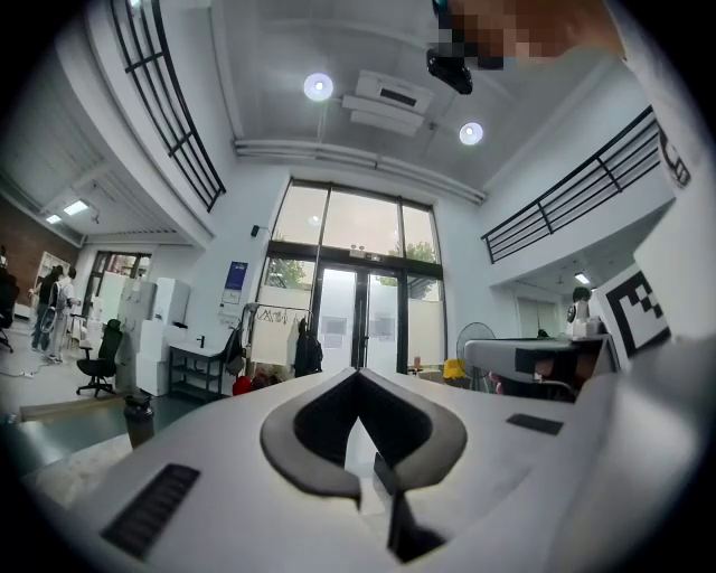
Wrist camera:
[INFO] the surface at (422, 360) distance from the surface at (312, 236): 3.09 metres
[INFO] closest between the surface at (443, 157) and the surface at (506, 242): the surface at (506, 242)
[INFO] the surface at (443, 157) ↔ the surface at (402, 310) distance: 4.42 metres
